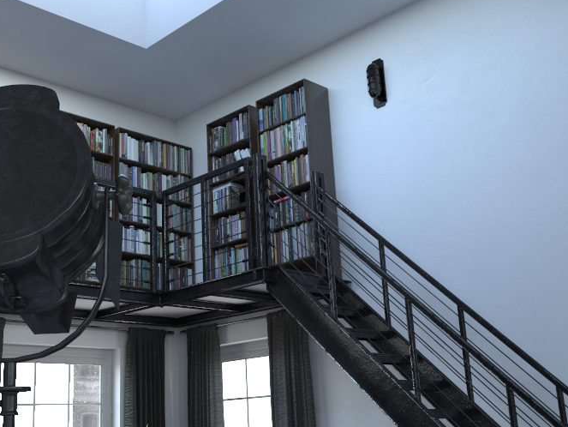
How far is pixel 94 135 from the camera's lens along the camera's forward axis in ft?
21.6

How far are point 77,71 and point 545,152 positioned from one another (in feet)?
12.8

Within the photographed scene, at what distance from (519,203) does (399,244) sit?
94 centimetres

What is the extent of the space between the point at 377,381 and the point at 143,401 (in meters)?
2.79

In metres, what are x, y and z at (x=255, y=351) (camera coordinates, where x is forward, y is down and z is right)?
(6.53, 1.19, -0.25)

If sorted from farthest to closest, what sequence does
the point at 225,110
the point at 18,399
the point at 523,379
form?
the point at 225,110, the point at 18,399, the point at 523,379

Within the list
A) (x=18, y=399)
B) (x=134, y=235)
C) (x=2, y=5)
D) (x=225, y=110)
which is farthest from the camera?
(x=225, y=110)

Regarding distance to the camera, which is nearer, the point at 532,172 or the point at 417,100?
the point at 532,172

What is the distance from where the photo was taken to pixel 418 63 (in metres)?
5.69

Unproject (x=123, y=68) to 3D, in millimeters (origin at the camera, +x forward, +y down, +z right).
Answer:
(6521, -1259, -1389)

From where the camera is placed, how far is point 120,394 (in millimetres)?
6489

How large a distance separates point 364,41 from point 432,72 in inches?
29.5

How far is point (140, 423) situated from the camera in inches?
252

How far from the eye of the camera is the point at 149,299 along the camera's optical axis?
19.0 feet

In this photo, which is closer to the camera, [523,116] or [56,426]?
[523,116]

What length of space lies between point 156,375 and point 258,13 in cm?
324

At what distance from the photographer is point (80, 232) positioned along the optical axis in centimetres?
137

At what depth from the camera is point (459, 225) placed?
17.1ft

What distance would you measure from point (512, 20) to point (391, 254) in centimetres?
180

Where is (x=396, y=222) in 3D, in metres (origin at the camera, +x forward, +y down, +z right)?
(5.59, 0.07, 0.82)

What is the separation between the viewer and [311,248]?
5.76m

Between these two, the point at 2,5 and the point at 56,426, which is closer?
the point at 2,5

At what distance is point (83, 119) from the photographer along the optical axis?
6560 millimetres
